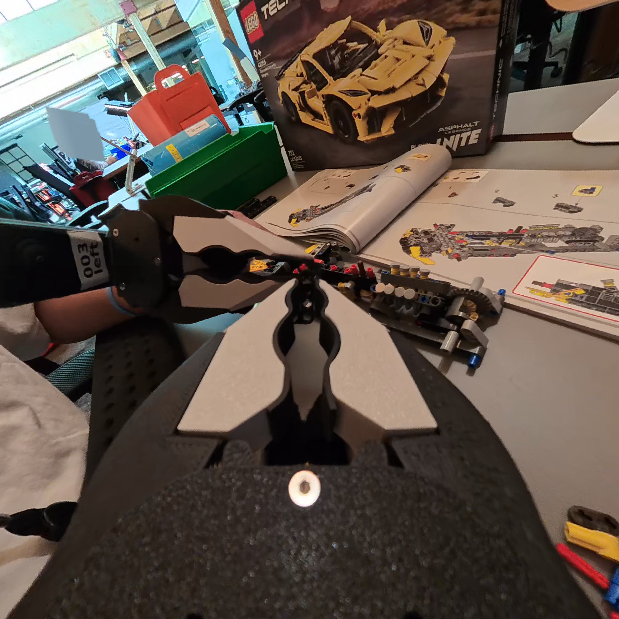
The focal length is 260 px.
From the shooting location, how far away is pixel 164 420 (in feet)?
0.216

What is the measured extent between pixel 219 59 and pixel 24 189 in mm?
3827

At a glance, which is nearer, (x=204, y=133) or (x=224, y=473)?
(x=224, y=473)

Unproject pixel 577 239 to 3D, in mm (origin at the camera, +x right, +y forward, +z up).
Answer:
(216, 210, 57)

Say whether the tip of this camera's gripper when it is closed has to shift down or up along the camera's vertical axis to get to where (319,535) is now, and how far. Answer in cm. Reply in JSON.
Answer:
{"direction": "down", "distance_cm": 5.3}

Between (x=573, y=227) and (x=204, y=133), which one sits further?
(x=204, y=133)

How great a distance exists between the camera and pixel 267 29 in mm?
411

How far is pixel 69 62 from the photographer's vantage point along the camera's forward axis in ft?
14.398

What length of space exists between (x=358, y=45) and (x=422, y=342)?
410mm

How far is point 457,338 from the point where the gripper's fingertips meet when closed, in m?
0.116

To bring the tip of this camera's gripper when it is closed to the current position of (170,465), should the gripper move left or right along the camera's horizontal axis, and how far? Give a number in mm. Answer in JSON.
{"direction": "left", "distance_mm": 30}

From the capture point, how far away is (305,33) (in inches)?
14.96

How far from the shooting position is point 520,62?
1.726m

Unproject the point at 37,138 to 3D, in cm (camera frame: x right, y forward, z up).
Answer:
(-465.7, 444.8, 292.4)

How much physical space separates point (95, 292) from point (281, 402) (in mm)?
361

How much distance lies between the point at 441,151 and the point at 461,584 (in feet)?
1.338

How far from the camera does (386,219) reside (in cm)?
30.3

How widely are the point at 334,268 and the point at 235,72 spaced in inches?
228.71

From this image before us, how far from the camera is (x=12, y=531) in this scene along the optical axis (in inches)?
6.35

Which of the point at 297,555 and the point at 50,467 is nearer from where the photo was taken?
the point at 297,555

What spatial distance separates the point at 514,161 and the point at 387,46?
21.6 cm

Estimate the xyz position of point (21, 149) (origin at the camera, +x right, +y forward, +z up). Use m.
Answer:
(-4.875, 4.400, 2.712)

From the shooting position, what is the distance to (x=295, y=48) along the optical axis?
40.4cm

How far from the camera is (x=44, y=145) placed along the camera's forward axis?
280.3 cm

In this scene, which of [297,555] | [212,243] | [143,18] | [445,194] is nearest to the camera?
[297,555]

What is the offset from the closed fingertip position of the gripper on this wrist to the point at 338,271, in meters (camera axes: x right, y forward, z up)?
(0.028, 0.092, 0.021)

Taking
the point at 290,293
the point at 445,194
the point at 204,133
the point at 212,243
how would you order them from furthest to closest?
the point at 204,133
the point at 445,194
the point at 212,243
the point at 290,293
